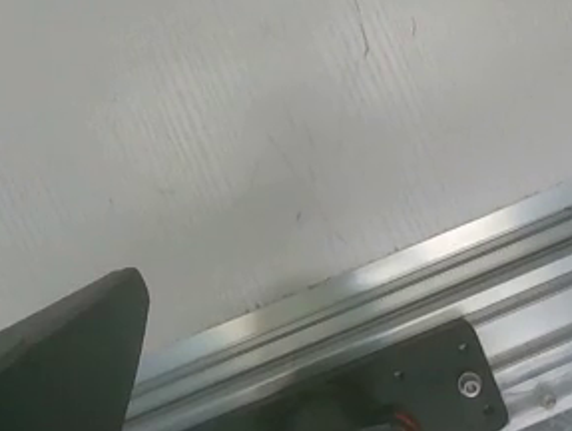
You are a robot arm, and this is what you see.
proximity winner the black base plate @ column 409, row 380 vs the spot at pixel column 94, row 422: spot at pixel column 94, row 422
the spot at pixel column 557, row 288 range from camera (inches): 17
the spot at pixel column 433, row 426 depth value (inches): 18
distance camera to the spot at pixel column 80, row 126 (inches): 17
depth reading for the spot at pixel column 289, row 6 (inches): 16
